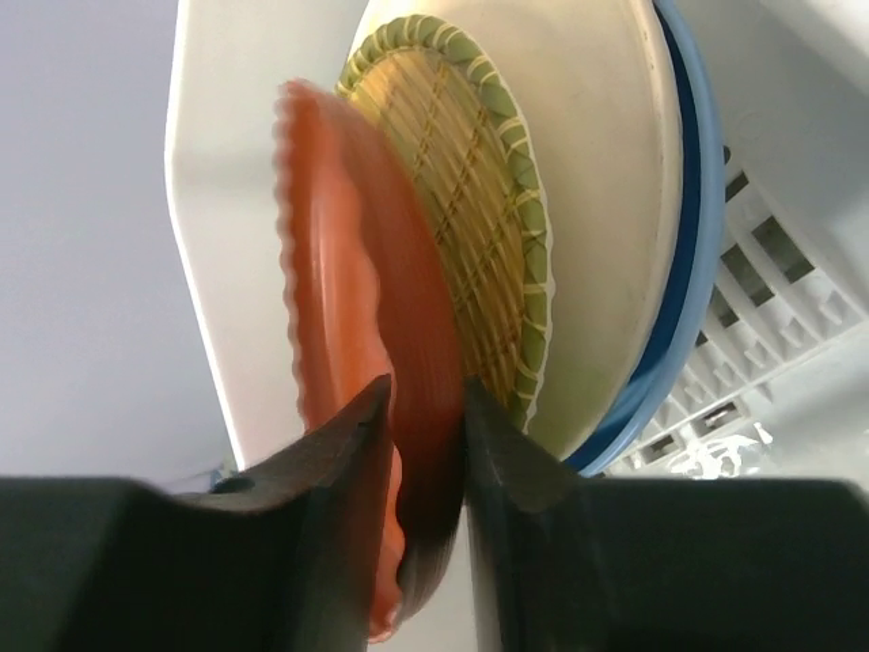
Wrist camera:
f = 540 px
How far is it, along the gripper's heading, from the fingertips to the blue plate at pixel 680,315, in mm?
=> ~6 mm
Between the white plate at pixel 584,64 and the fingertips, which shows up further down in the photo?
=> The fingertips
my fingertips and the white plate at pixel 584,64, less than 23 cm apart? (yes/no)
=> Yes
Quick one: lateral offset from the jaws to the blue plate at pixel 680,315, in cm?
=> Right by 6.5 cm
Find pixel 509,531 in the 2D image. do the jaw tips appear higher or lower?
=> Higher
